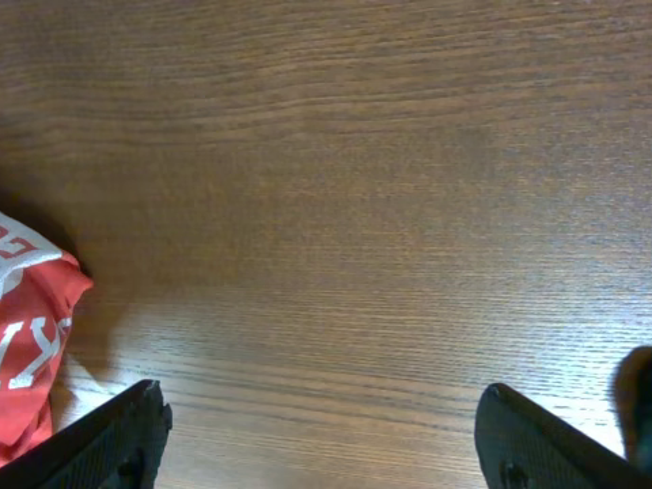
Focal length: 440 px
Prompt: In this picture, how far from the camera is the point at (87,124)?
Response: 25.7 centimeters from the camera.

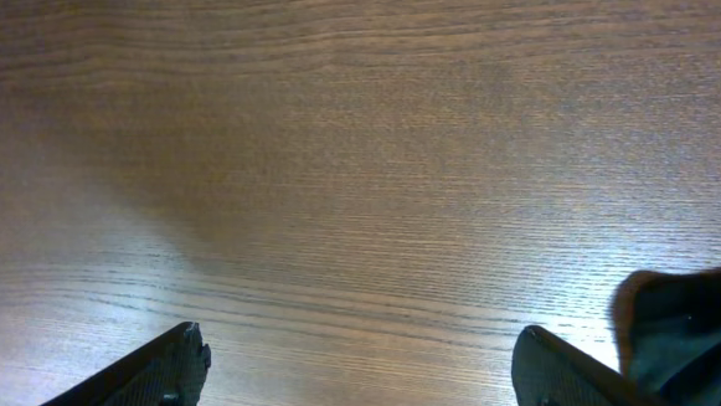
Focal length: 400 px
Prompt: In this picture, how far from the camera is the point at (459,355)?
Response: 25.4 centimeters from the camera.

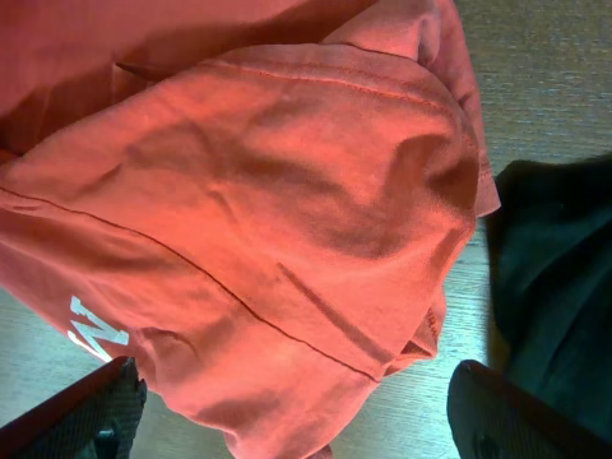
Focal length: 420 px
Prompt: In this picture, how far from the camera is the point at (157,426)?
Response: 29.7 centimeters from the camera.

